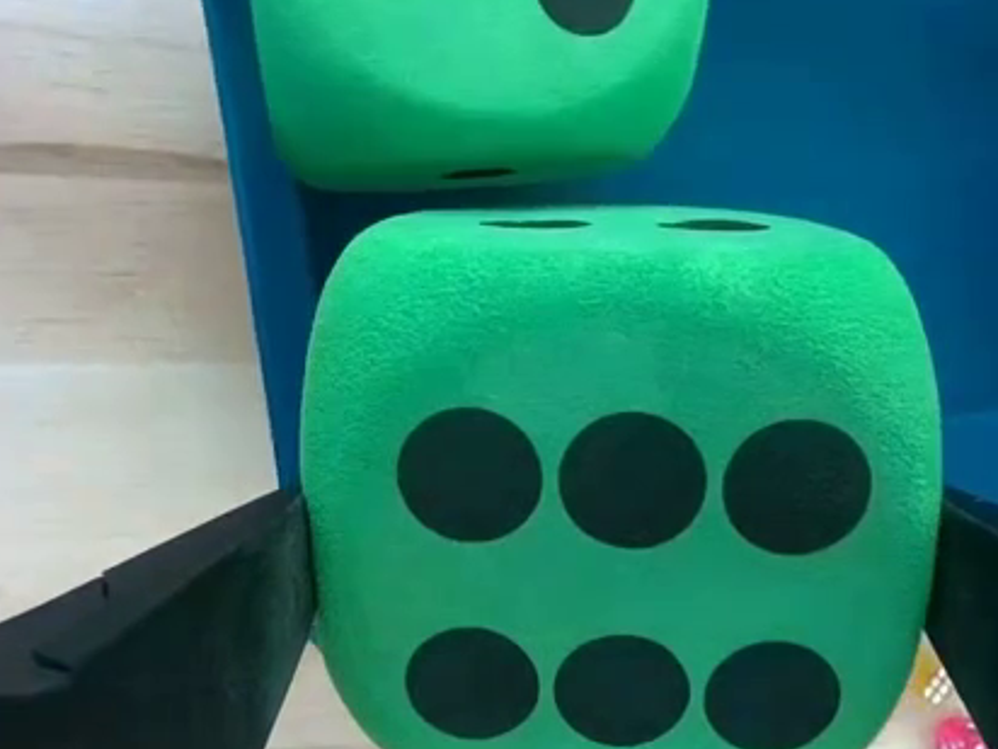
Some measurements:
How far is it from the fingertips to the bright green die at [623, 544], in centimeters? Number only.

1.7

